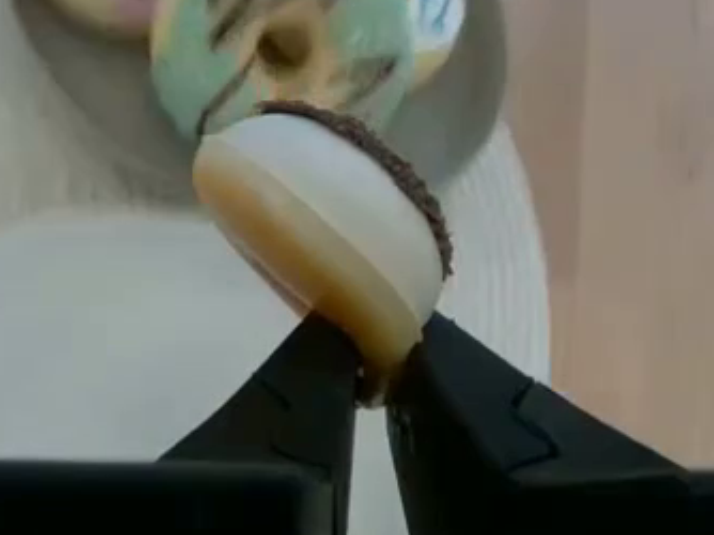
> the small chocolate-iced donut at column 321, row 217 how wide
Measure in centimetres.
roughly 2.2 centimeters
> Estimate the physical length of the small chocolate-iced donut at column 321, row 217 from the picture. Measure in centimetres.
roughly 3.9 centimeters
